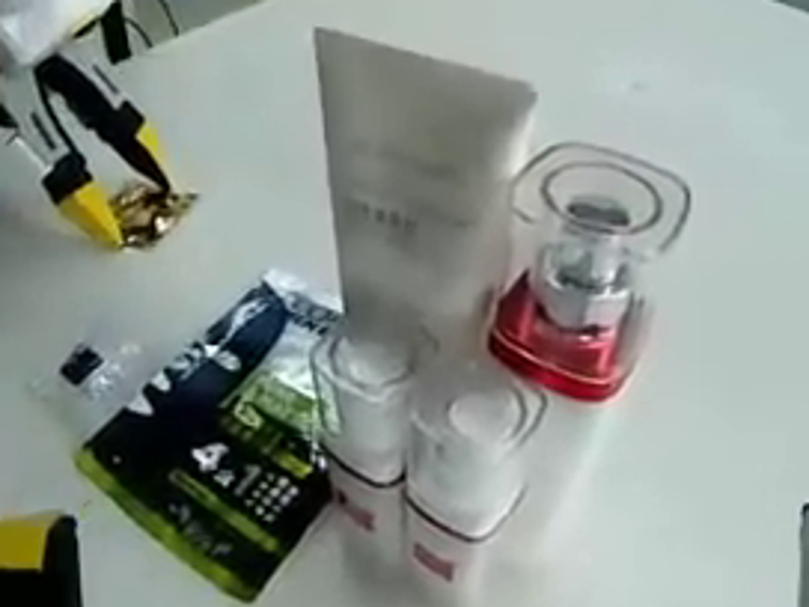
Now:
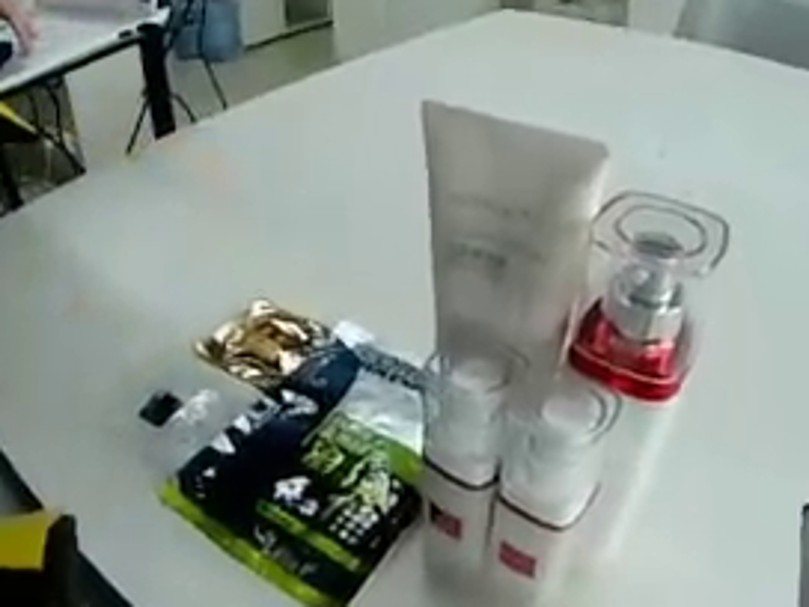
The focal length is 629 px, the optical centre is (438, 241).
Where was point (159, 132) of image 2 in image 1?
[114, 58]
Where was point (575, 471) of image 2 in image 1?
[492, 477]
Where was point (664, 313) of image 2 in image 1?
[606, 298]
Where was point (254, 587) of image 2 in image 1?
[166, 567]
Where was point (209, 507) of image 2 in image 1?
[123, 475]
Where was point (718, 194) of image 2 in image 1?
[693, 139]
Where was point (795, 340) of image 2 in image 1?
[770, 301]
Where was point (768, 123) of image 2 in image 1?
[751, 61]
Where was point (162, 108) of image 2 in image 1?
[117, 34]
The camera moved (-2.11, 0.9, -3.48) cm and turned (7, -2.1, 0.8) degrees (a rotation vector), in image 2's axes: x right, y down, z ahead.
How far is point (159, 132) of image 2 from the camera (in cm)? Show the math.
In image 1: (114, 58)
Lens distortion: too large to triangulate
Depth ≈ 84.4 cm
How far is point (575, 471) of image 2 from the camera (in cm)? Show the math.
In image 1: (492, 477)
Lens distortion: too large to triangulate
Depth ≈ 17.2 cm
